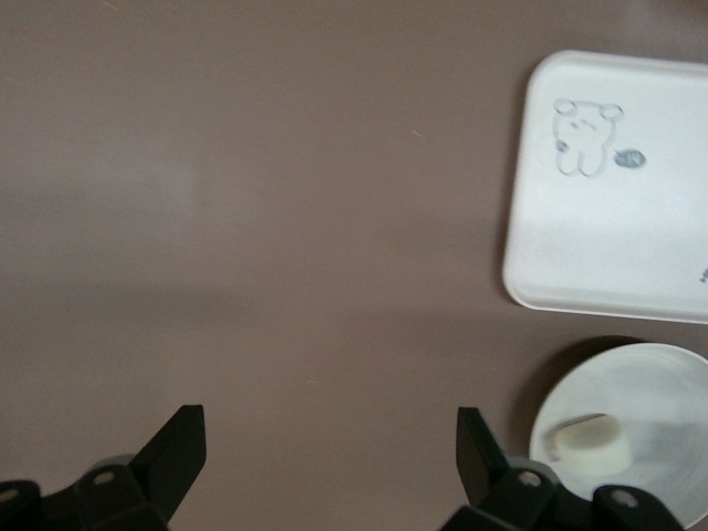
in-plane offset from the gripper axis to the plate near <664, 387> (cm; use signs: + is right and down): (30.0, 6.9)
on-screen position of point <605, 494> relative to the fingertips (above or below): below
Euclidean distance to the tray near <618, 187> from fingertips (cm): 34.9
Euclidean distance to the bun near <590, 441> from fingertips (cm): 35.5
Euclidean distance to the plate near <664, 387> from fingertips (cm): 38.6
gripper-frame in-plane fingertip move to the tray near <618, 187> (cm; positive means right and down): (24.2, -11.6)
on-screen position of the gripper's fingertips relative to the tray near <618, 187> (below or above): below
